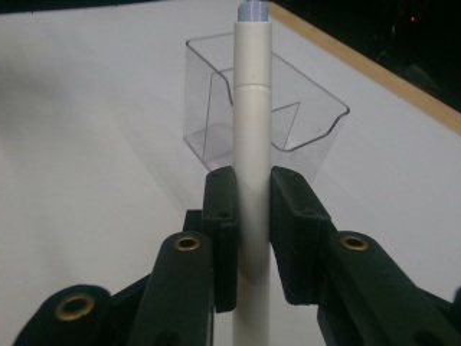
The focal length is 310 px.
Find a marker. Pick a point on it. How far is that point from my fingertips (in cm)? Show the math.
Where the fingertips would meet: at (243, 191), depth ≈ 11.2 cm
Marker: at (252, 136), depth ≈ 8.8 cm
Forward = object depth - fingertip depth = 8.8 - 11.2 = -2.4 cm
Right of the fingertips ≈ 0.1 cm
Down from the fingertips ≈ -1.7 cm
Straight-line distance = √(forward² + right² + down²) = √((-2.4)² + 0.1² + (-1.7)²) = 2.9 cm
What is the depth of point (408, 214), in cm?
29.9
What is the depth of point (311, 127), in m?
0.24
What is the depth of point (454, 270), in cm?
26.1
